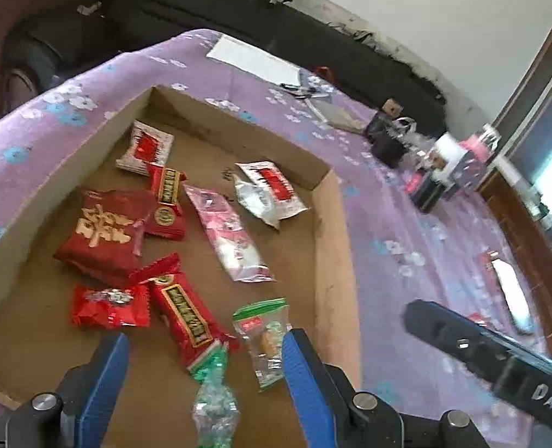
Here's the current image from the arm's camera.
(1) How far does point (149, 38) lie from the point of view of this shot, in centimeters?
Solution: 131 centimeters
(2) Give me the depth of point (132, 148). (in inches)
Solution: 10 inches
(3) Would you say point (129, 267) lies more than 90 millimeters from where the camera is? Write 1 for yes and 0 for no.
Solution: 1
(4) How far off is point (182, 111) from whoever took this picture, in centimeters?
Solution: 32 centimeters
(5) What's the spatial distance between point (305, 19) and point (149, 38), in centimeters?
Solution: 75 centimeters
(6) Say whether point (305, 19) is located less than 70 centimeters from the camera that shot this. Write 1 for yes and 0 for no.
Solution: 0
